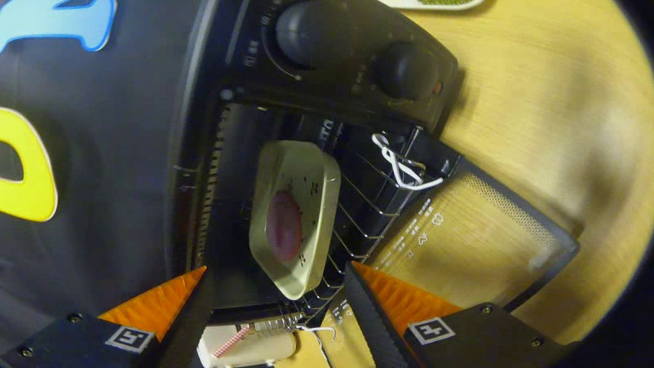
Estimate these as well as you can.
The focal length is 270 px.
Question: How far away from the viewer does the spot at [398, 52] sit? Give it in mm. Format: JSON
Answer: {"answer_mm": 122}

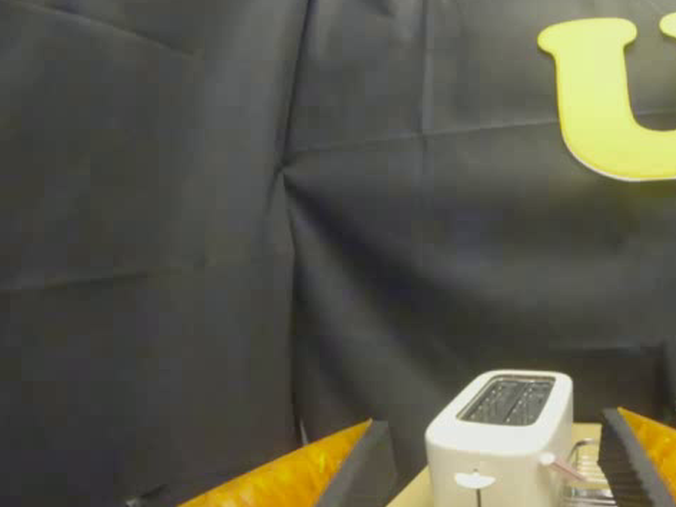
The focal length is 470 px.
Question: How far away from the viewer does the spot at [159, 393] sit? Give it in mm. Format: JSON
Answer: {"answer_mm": 631}

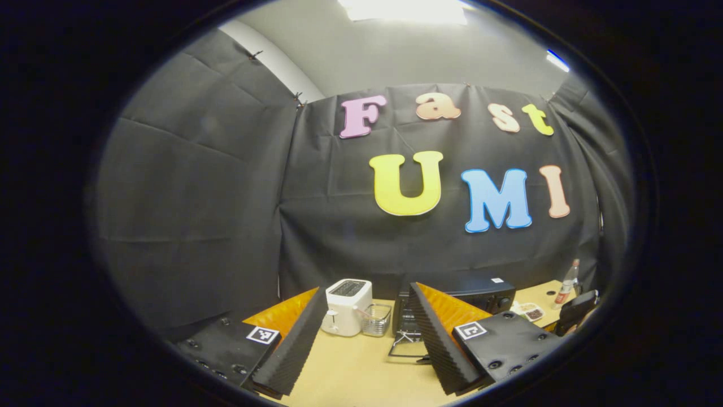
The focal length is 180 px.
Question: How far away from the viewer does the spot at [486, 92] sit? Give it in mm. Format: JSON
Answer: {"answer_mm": 770}

